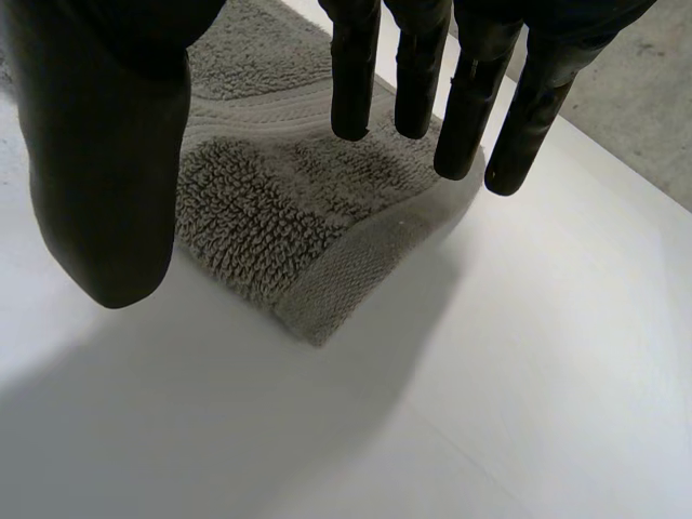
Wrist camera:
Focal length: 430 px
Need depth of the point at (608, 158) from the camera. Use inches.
20.1
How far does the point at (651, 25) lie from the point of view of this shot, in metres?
0.474
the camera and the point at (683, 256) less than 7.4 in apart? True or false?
false
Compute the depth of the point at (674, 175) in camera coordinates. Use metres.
0.520
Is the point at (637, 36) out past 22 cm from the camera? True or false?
true
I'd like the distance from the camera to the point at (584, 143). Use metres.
0.504
